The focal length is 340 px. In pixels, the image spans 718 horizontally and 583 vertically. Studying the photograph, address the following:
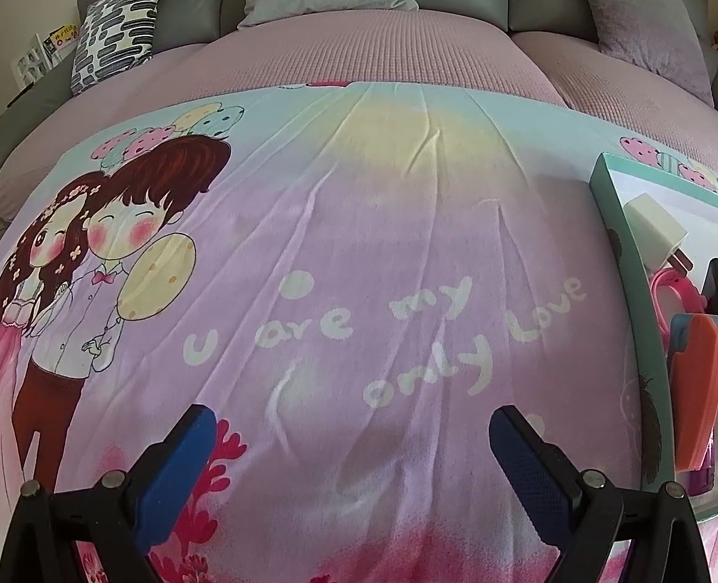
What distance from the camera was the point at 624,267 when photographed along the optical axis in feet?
0.501

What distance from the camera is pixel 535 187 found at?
7.87 inches

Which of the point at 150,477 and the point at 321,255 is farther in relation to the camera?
the point at 321,255

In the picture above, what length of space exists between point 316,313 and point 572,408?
13.2 cm

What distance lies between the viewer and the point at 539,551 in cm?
9.2

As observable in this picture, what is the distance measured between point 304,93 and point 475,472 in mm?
342

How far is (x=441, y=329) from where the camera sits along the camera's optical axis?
154mm

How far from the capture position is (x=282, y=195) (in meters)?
0.209

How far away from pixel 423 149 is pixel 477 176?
45mm

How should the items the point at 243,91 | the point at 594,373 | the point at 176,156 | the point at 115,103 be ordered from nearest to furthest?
the point at 594,373 < the point at 176,156 < the point at 243,91 < the point at 115,103

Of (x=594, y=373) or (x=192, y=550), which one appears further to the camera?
(x=594, y=373)

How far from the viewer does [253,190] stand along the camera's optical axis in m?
0.215

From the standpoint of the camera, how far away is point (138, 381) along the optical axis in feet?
0.487

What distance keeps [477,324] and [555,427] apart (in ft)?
0.203

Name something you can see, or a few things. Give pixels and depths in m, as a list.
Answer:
- tray [620,221]: 0.152 m
- cartoon-print cloth [331,243]: 0.185 m

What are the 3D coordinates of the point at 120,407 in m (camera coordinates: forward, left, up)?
(0.141, 0.130, -0.060)

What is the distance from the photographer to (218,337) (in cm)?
16.0

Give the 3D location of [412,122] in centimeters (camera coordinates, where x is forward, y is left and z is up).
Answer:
(24.5, -4.3, 13.7)
